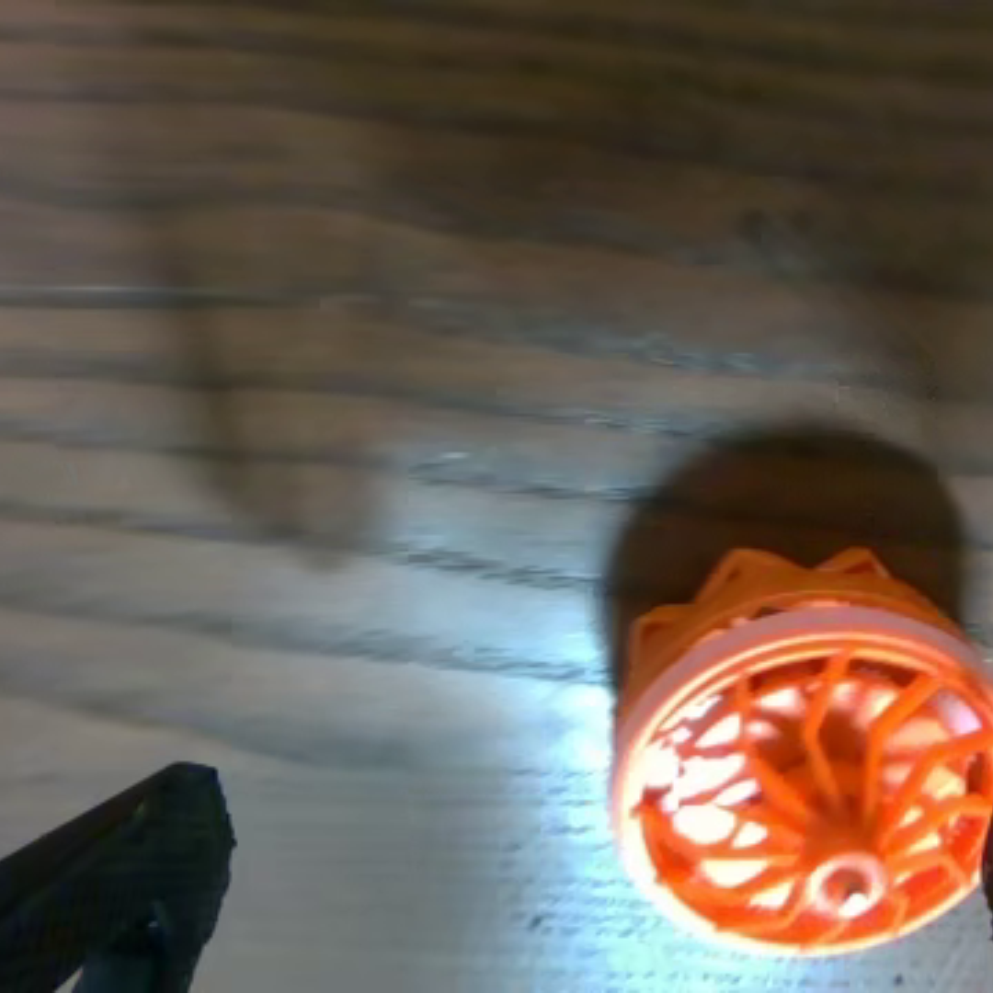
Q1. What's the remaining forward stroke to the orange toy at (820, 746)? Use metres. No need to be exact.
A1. 0.01

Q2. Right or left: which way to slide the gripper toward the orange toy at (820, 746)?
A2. right

